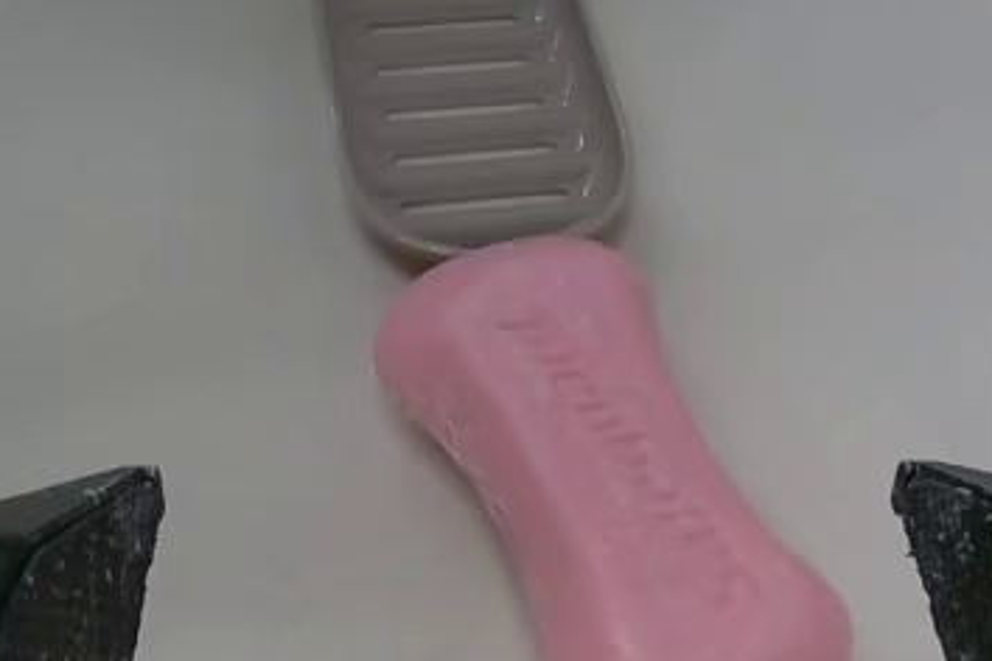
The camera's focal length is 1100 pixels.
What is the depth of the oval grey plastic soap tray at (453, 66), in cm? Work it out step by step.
Actual span ≈ 5.2 cm
Edge pixels: (333, 87), (593, 43)
Apparent span = sqrt((593 - 333)^2 + (87 - 43)^2) = 264 px
Distance = focal length * actual span / apparent span = 1100 * 5.2 / 264 = 21.7 cm
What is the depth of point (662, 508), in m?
0.146
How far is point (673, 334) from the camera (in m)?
0.189
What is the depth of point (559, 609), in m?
0.145
